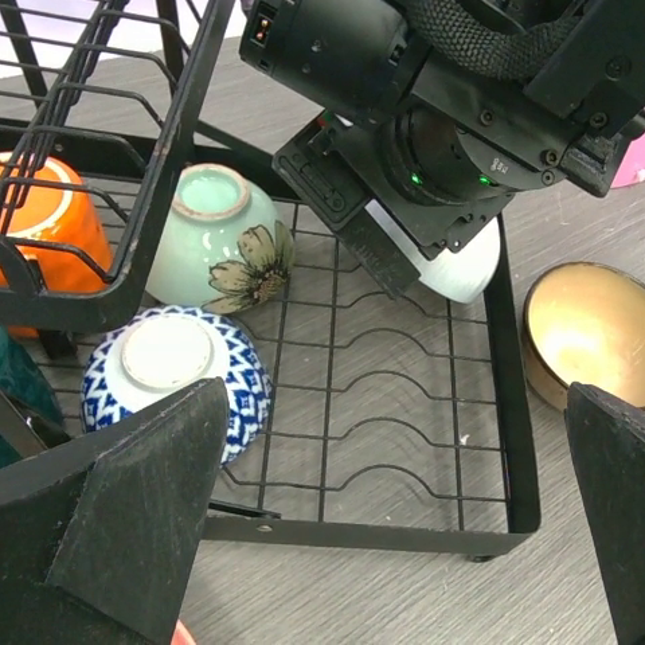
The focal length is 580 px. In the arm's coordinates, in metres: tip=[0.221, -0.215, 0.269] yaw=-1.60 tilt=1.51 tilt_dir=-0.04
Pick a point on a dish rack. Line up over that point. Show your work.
Dish rack: at (387, 464)
Where the gripper would land: (319, 600)
Offset right in the image ≈ 0.038 m
Offset up in the image ≈ 0.087 m
Image right, in the arm's axes = (cos(yaw), sin(yaw)) = (cos(-1.60), sin(-1.60)) = (-0.029, -1.000)
Image up, in the arm's axes = (-sin(yaw), cos(yaw)) = (1.000, -0.029)
Move = offset right × image right + offset up × image up = 0.038 × (-0.029, -1.000) + 0.087 × (1.000, -0.029) = (0.086, -0.041) m
New position = tip + move = (0.221, -0.215) + (0.086, -0.041) = (0.307, -0.256) m
Length of the move = √(0.086² + (-0.041)²) = 0.095 m
Already lined up (within 0.02 m)? 0.095 ≥ 0.02, so no
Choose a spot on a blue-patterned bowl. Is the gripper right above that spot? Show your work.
Blue-patterned bowl: at (182, 346)
Where the gripper would land: (319, 600)
Offset right in the image ≈ -0.096 m
Offset up in the image ≈ 0.118 m
Image right, in the arm's axes = (cos(yaw), sin(yaw)) = (cos(-1.60), sin(-1.60)) = (-0.029, -1.000)
Image up, in the arm's axes = (-sin(yaw), cos(yaw)) = (1.000, -0.029)
Move = offset right × image right + offset up × image up = -0.096 × (-0.029, -1.000) + 0.118 × (1.000, -0.029) = (0.121, 0.093) m
New position = tip + move = (0.221, -0.215) + (0.121, 0.093) = (0.342, -0.122) m
Length of the move = √(0.121² + 0.093²) = 0.153 m
Lined up (within 0.02 m)? 0.153 ≥ 0.02, so no
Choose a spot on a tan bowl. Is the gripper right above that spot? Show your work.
Tan bowl: at (605, 339)
Where the gripper would land: (319, 600)
Offset right in the image ≈ 0.213 m
Offset up in the image ≈ 0.198 m
Image right, in the arm's axes = (cos(yaw), sin(yaw)) = (cos(-1.60), sin(-1.60)) = (-0.029, -1.000)
Image up, in the arm's axes = (-sin(yaw), cos(yaw)) = (1.000, -0.029)
Move = offset right × image right + offset up × image up = 0.213 × (-0.029, -1.000) + 0.198 × (1.000, -0.029) = (0.192, -0.219) m
New position = tip + move = (0.221, -0.215) + (0.192, -0.219) = (0.413, -0.434) m
Length of the move = √(0.192² + (-0.219)²) = 0.291 m
Lined up (within 0.02 m)? 0.291 ≥ 0.02, so no
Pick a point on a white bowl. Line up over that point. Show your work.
White bowl: at (458, 272)
Where the gripper would land: (319, 600)
Offset right in the image ≈ 0.071 m
Offset up in the image ≈ 0.189 m
Image right, in the arm's axes = (cos(yaw), sin(yaw)) = (cos(-1.60), sin(-1.60)) = (-0.029, -1.000)
Image up, in the arm's axes = (-sin(yaw), cos(yaw)) = (1.000, -0.029)
Move = offset right × image right + offset up × image up = 0.071 × (-0.029, -1.000) + 0.189 × (1.000, -0.029) = (0.187, -0.076) m
New position = tip + move = (0.221, -0.215) + (0.187, -0.076) = (0.408, -0.291) m
Length of the move = √(0.187² + (-0.076)²) = 0.202 m
Already lined up (within 0.02 m)? 0.202 ≥ 0.02, so no
